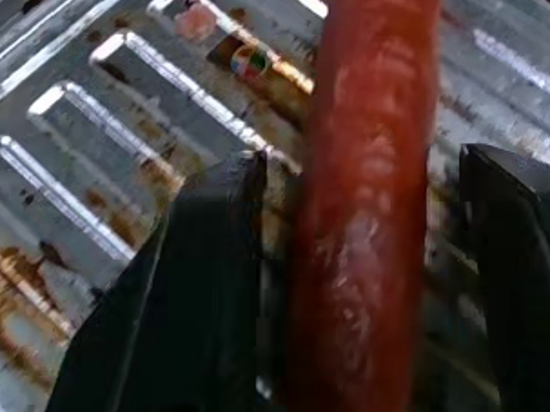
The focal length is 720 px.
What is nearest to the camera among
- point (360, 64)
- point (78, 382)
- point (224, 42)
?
point (78, 382)

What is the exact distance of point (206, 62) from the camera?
0.380ft

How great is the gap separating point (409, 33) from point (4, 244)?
0.213ft

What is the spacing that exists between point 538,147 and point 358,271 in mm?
42

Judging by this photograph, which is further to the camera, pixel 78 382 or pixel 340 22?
pixel 340 22

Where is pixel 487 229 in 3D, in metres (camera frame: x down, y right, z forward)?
(0.003, 0.027, 0.090)

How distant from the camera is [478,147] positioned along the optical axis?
3.71 inches

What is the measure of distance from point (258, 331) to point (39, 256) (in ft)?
0.113

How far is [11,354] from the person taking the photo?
0.333 ft

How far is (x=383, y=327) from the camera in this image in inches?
3.31

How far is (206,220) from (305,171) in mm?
20

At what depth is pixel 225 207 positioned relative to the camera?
80 mm

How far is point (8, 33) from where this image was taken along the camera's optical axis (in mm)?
116

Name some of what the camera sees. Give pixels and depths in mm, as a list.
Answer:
- sausage (371,206): 87 mm

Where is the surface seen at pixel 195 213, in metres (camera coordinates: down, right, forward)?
(0.001, -0.009, 0.079)

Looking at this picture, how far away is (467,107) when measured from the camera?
11.1 cm

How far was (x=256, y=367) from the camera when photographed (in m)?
0.093

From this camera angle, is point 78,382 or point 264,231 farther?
point 264,231
